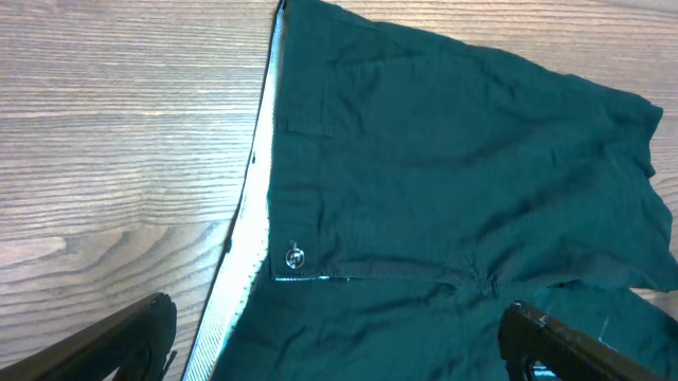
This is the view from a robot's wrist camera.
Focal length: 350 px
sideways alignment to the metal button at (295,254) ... Left 3.6 cm
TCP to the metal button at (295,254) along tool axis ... 15.8 cm
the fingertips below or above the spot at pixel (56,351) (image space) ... Above
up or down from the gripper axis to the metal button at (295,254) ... Down
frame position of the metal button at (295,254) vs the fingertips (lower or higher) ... Higher
